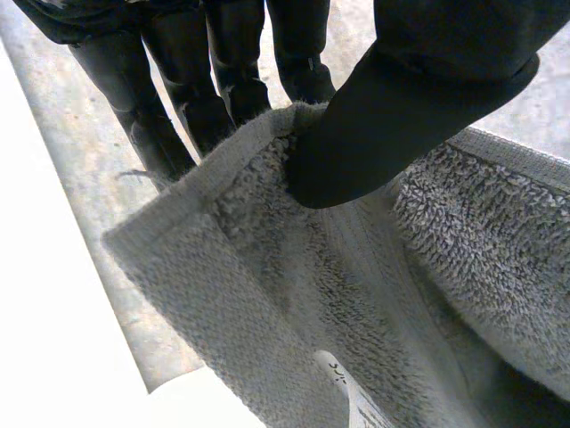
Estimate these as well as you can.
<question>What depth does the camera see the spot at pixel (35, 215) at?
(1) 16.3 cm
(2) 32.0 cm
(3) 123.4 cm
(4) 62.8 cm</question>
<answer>(4) 62.8 cm</answer>
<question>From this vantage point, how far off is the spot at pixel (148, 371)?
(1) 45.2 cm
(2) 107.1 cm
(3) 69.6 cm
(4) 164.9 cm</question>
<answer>(3) 69.6 cm</answer>
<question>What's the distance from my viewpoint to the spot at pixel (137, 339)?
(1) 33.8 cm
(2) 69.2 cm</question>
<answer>(2) 69.2 cm</answer>
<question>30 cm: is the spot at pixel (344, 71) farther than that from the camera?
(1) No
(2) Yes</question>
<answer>(2) Yes</answer>
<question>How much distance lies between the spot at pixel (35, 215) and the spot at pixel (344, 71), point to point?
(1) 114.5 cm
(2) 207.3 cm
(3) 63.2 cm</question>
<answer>(3) 63.2 cm</answer>
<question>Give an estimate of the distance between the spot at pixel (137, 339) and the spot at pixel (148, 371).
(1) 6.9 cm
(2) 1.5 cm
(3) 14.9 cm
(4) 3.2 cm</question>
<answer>(1) 6.9 cm</answer>
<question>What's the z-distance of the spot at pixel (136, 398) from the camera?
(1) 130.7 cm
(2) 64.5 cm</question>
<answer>(2) 64.5 cm</answer>
